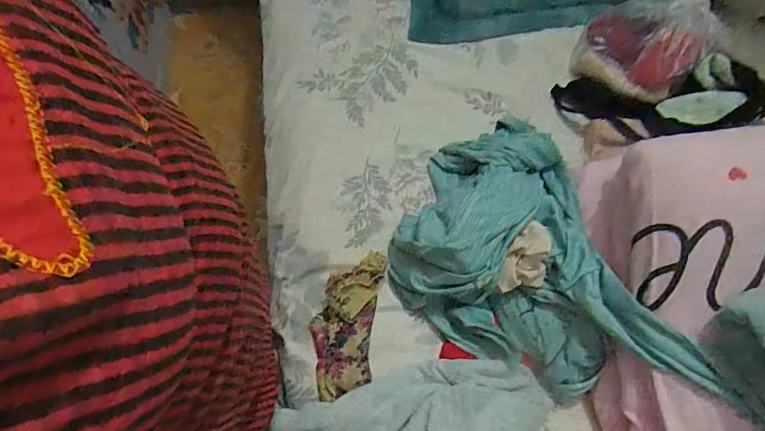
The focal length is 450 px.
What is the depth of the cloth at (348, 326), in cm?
70.1
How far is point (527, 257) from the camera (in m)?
0.640
